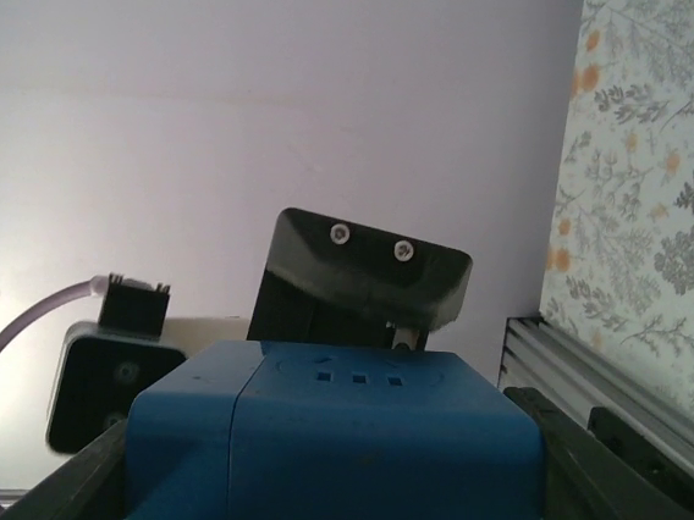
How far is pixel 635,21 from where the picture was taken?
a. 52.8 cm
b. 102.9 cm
a
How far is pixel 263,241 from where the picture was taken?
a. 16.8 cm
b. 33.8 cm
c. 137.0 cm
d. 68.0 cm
d
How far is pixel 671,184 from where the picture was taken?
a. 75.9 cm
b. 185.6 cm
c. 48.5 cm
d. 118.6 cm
c
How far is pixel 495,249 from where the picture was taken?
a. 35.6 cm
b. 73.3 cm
b
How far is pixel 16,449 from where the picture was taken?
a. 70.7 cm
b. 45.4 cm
a
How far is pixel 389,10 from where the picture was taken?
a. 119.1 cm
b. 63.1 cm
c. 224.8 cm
b
